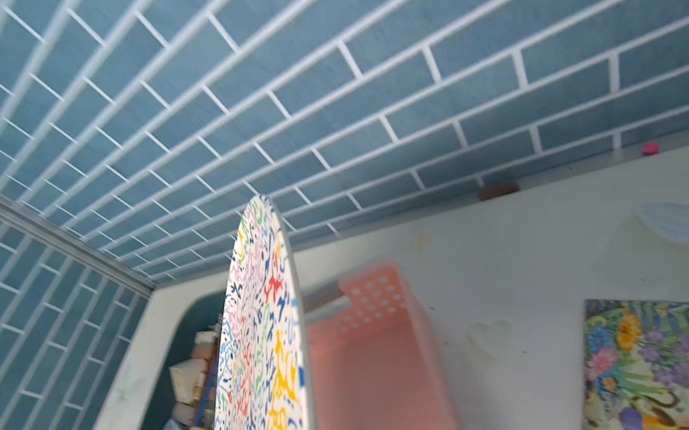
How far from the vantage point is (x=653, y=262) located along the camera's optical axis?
0.301 meters

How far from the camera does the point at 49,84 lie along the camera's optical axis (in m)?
0.406

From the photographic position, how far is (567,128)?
36.3cm

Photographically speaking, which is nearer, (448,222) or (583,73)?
(583,73)

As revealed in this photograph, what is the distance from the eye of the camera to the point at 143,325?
717mm

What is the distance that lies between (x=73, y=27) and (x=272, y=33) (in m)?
0.215

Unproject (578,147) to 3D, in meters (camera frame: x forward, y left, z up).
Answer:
(0.377, -0.227, 0.058)

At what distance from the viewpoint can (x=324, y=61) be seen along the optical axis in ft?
1.161

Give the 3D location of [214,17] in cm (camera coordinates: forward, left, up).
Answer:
(33.5, 12.4, 17.1)

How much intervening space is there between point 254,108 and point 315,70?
0.088m

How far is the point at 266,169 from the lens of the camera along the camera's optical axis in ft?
1.561

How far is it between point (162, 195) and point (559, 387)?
0.561 m

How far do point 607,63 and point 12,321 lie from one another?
3.073 ft

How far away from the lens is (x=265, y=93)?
391 mm

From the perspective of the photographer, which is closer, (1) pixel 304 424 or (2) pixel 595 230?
(1) pixel 304 424

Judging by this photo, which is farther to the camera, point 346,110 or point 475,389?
point 346,110

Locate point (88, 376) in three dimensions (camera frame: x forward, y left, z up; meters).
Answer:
(0.655, 0.557, -0.326)

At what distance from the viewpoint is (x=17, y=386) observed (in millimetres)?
556

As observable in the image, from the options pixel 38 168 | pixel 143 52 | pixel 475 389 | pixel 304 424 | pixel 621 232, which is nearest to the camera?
pixel 304 424

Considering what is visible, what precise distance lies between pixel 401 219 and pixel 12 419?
30.67 inches

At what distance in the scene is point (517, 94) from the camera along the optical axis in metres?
0.345

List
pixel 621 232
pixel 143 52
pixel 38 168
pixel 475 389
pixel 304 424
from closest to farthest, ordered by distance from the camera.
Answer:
pixel 304 424 → pixel 475 389 → pixel 621 232 → pixel 143 52 → pixel 38 168

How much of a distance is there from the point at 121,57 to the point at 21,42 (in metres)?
0.116
